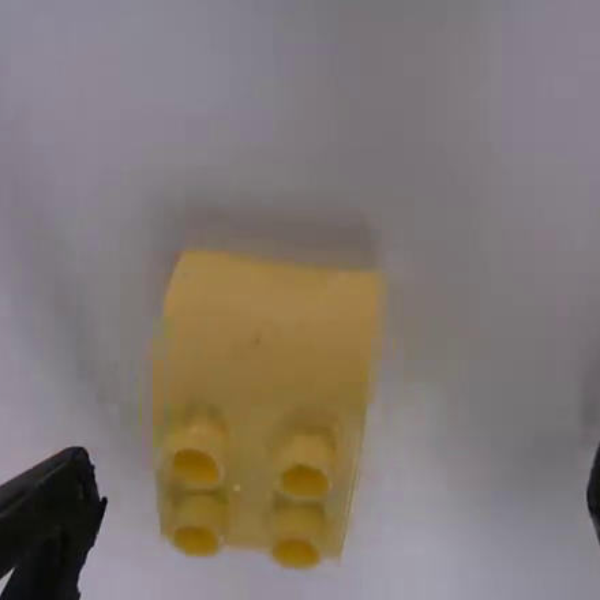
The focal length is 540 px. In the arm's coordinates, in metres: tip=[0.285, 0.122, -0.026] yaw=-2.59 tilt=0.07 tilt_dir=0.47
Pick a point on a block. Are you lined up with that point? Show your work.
Block: pixel (263, 348)
Spot straight below the gripper: (343, 475)
Gap right in the image ≈ -0.011 m
Gap up in the image ≈ 0.030 m
Image right, in the arm's axes = (cos(yaw), sin(yaw)) = (cos(-2.59), sin(-2.59)) = (-0.852, -0.524)
Image up, in the arm's axes = (-sin(yaw), cos(yaw)) = (0.524, -0.852)
Move = gap right × image right + gap up × image up = -0.011 × (-0.852, -0.524) + 0.030 × (0.524, -0.852) = (0.025, -0.020) m
Target = tip + move = (0.285, 0.122) + (0.025, -0.020) = (0.310, 0.102) m
Length of the move = √(0.025² + (-0.020)²) = 0.032 m
Lined up (within 0.02 m)? 0.032 ≥ 0.02, so no
